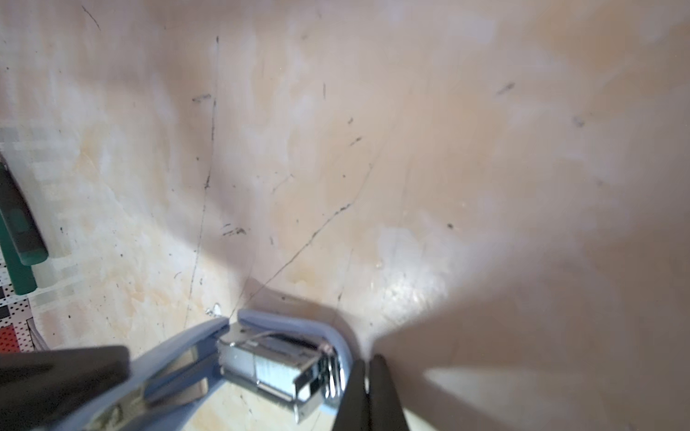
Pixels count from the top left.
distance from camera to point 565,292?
about 6.2 centimetres

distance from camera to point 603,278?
about 5.8 centimetres

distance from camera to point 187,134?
about 13.6 centimetres

